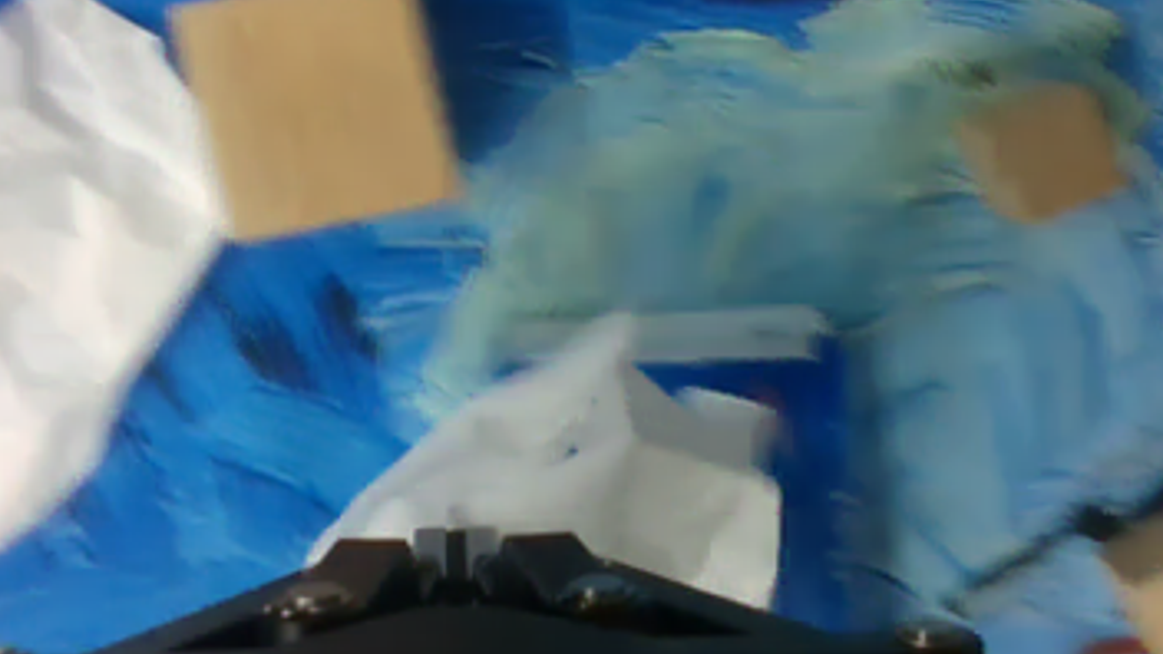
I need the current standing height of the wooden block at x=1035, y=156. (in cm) 3 centimeters
